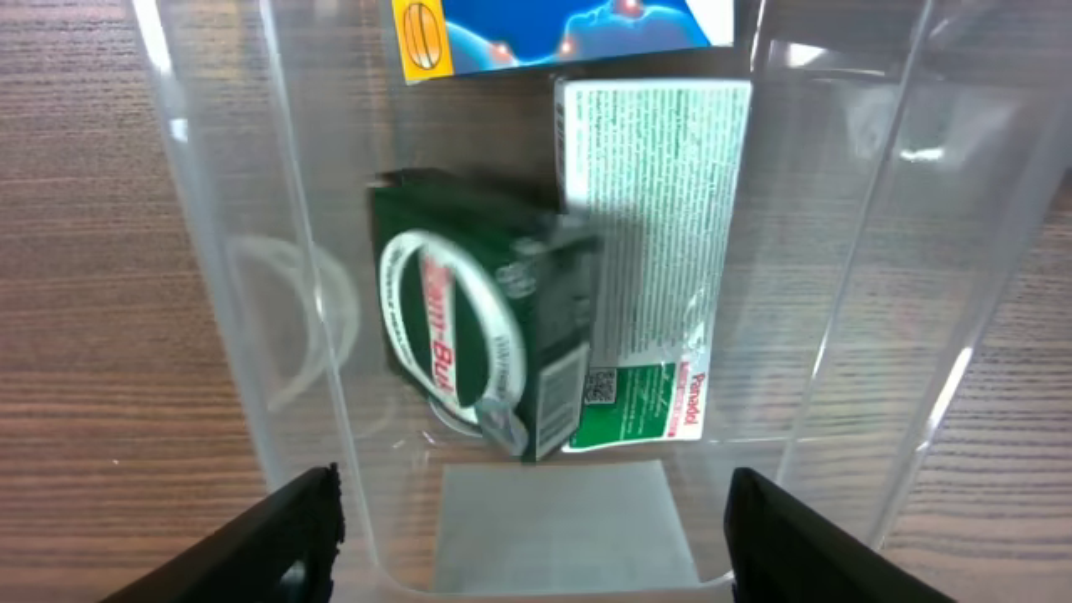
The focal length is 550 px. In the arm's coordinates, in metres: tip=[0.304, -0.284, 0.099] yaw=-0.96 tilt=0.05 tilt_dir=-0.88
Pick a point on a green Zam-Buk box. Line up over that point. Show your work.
Green Zam-Buk box: at (486, 260)
Where the gripper would land: (526, 341)
Error right in the picture ≈ -0.010 m
Error up in the picture ≈ 0.022 m
Picture right, in the arm's axes = (cos(yaw), sin(yaw)) = (cos(-0.96), sin(-0.96)) = (0.574, -0.819)
Picture up, in the arm's axes = (-sin(yaw), cos(yaw)) = (0.819, 0.574)
Move = error right × picture right + error up × picture up = -0.010 × (0.574, -0.819) + 0.022 × (0.819, 0.574) = (0.012, 0.021) m
Target = tip + move = (0.304, -0.284) + (0.012, 0.021) = (0.316, -0.263) m
Distance to move = √(0.012² + 0.021²) = 0.024 m
Lined up to begin with (within 0.02 m)? 0.024 ≥ 0.02, so no
